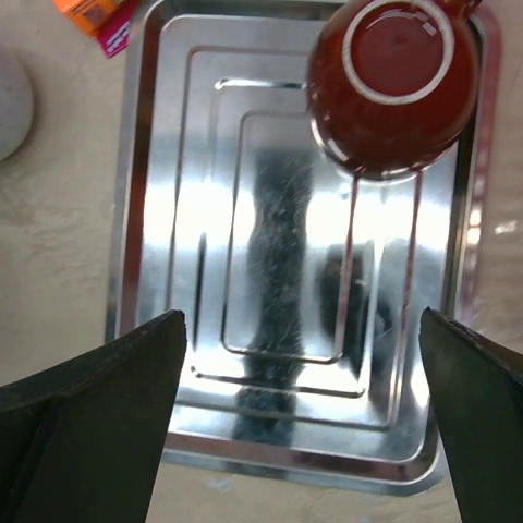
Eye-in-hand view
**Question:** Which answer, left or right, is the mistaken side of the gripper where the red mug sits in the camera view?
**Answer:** left

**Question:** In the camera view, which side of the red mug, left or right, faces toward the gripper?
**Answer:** left

